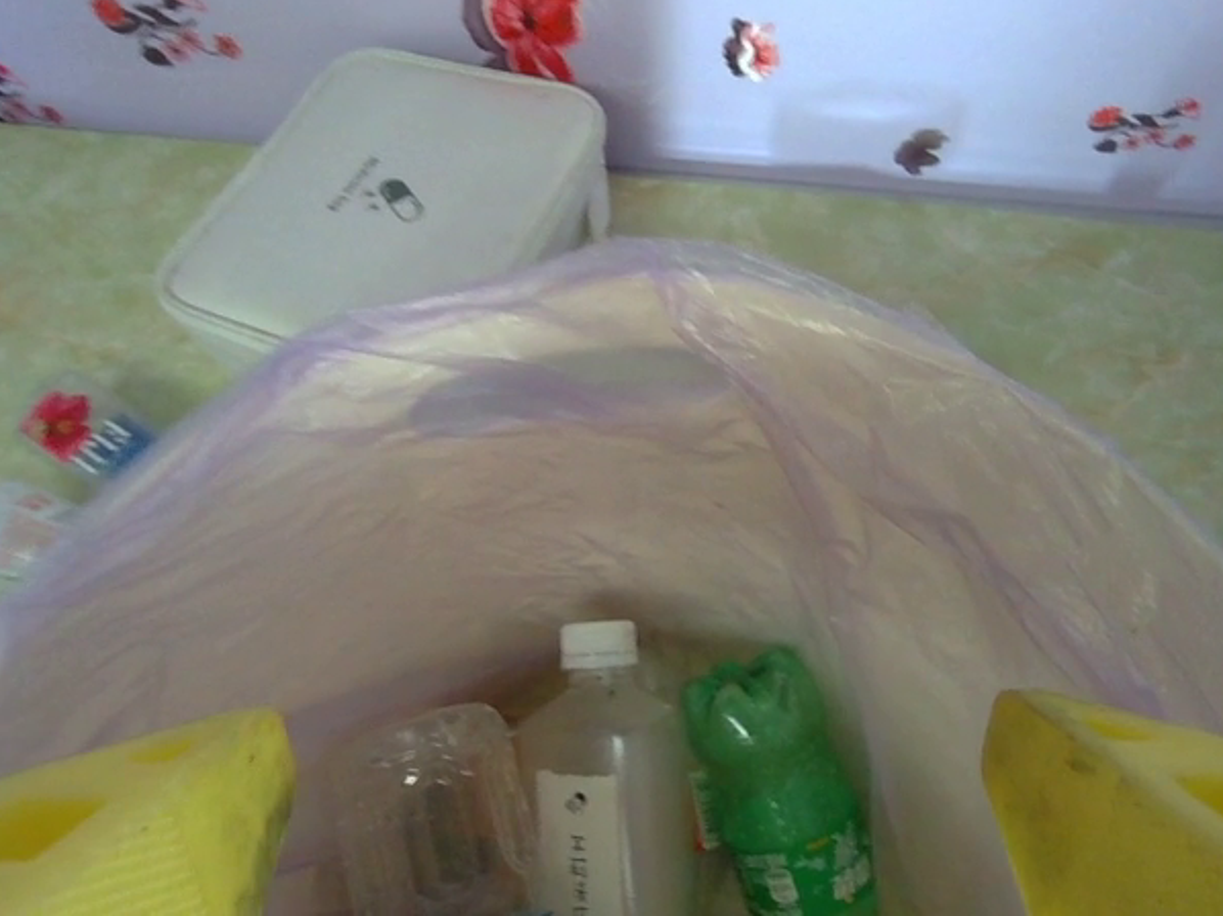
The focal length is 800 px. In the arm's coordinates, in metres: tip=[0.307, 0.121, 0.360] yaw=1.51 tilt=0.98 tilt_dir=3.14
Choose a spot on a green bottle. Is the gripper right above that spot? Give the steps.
Green bottle: pixel (780, 796)
Spot straight below the gripper: (698, 857)
Offset right in the picture ≈ 0.035 m
Offset up in the picture ≈ 0.023 m
Picture right, in the arm's axes = (cos(yaw), sin(yaw)) = (cos(1.51), sin(1.51)) = (0.061, 0.998)
Picture up, in the arm's axes = (-sin(yaw), cos(yaw)) = (-0.998, 0.061)
Move = offset right × picture right + offset up × picture up = 0.035 × (0.061, 0.998) + 0.023 × (-0.998, 0.061) = (-0.021, 0.036) m
New position = tip + move = (0.307, 0.121) + (-0.021, 0.036) = (0.286, 0.157) m
Length of the move = √((-0.021)² + 0.036²) = 0.042 m
Lined up (within 0.02 m)? 0.042 ≥ 0.02, so no
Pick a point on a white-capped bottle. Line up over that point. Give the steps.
White-capped bottle: pixel (600, 773)
Spot straight below the gripper: (698, 857)
Offset right in the picture ≈ -0.033 m
Offset up in the picture ≈ 0.027 m
Picture right, in the arm's axes = (cos(yaw), sin(yaw)) = (cos(1.51), sin(1.51)) = (0.061, 0.998)
Picture up, in the arm's axes = (-sin(yaw), cos(yaw)) = (-0.998, 0.061)
Move = offset right × picture right + offset up × picture up = -0.033 × (0.061, 0.998) + 0.027 × (-0.998, 0.061) = (-0.029, -0.031) m
New position = tip + move = (0.307, 0.121) + (-0.029, -0.031) = (0.278, 0.090) m
Length of the move = √((-0.029)² + (-0.031)²) = 0.042 m
Lined up to begin with (within 0.02 m)? 0.042 ≥ 0.02, so no
